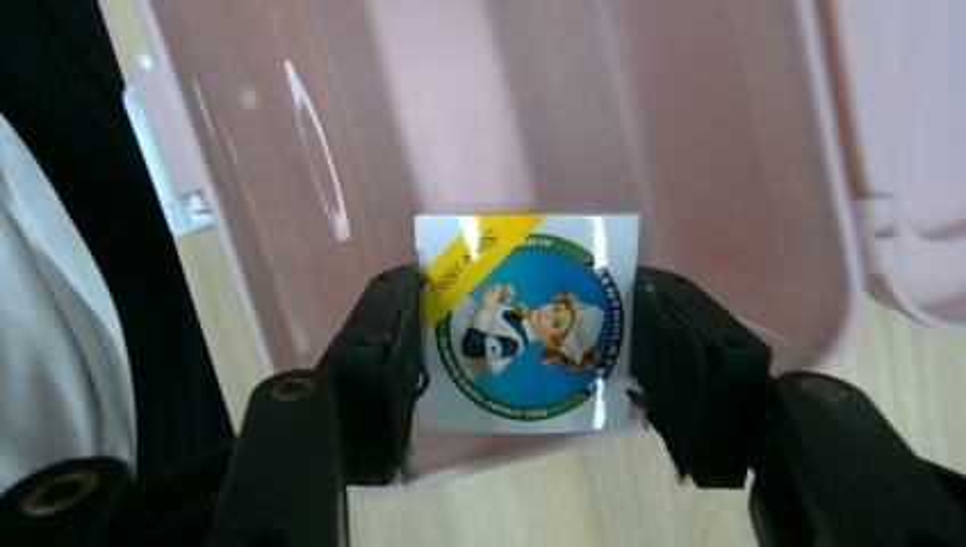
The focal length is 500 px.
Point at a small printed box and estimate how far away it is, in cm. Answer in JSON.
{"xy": [527, 292], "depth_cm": 9.7}
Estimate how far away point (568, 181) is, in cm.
23.8
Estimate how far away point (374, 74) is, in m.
0.232
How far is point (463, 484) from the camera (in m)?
0.274
